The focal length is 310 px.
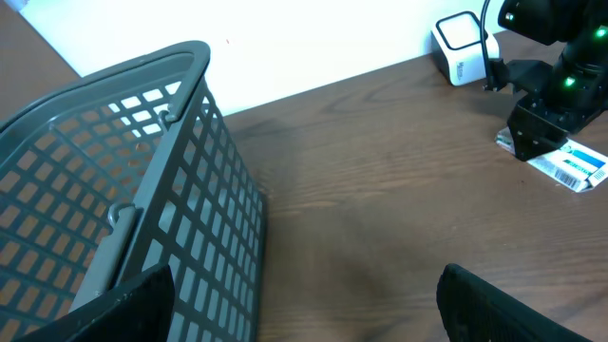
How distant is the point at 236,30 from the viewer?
63.0cm

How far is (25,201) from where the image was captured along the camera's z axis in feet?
1.179

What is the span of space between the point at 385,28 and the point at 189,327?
625 millimetres

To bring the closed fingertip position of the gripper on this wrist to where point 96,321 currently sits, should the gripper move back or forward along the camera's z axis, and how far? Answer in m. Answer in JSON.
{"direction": "back", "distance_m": 0.033}

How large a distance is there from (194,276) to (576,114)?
0.432m

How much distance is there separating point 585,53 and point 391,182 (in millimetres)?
266

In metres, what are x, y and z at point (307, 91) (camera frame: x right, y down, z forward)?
(0.003, -0.185, 0.724)

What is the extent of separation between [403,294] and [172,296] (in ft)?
1.095

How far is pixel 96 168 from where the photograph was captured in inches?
17.69

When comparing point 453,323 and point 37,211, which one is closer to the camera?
point 453,323

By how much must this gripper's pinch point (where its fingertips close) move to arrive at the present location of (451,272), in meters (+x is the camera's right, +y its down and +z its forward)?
(0.043, -0.005, -0.007)

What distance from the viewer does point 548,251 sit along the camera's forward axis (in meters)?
0.350

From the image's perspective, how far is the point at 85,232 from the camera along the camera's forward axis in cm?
42.8

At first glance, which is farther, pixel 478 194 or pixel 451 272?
pixel 478 194

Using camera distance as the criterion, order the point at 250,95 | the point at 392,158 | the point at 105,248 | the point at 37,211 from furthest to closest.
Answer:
the point at 250,95, the point at 392,158, the point at 37,211, the point at 105,248

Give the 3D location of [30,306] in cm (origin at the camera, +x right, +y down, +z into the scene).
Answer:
(-29.7, 14.7, 33.0)

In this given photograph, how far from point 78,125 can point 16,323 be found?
0.800 ft

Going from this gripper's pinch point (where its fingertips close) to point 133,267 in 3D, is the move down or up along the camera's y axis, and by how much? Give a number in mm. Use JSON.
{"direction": "down", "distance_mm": 23}

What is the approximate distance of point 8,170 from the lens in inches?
13.55

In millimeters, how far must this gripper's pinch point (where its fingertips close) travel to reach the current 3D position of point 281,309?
343

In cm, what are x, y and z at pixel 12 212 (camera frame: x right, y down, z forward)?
(-33.2, 4.7, 34.6)

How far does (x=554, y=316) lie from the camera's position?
1.016ft

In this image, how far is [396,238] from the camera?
0.418 metres

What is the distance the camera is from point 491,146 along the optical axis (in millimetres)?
464

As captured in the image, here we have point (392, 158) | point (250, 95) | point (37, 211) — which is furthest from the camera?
point (250, 95)

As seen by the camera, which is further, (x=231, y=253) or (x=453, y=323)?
(x=231, y=253)

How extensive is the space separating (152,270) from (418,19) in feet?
2.245
